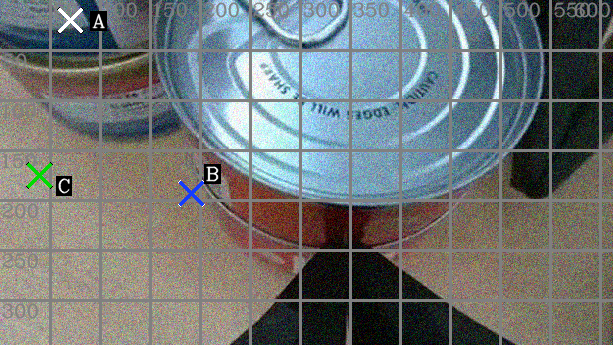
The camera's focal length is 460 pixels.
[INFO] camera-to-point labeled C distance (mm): 158
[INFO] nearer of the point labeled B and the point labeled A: point labeled A
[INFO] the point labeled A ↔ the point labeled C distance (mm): 76
